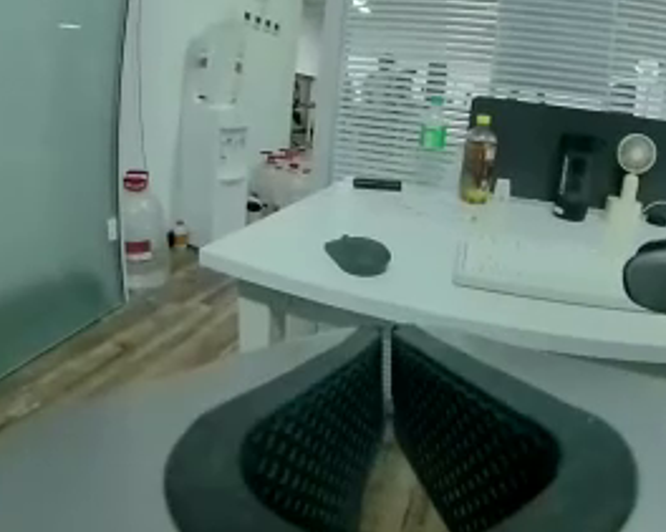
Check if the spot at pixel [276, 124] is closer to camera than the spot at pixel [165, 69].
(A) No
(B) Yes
(A)
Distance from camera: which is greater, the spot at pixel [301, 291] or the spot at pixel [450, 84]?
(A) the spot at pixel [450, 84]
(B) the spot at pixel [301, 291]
(A)
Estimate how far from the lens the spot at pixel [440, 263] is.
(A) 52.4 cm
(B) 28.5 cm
(A)
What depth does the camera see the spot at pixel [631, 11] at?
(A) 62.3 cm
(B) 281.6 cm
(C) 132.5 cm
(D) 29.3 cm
(A)
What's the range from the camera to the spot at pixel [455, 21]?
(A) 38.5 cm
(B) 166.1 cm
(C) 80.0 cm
(C)
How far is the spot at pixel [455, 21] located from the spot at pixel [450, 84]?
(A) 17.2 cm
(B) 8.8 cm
(A)
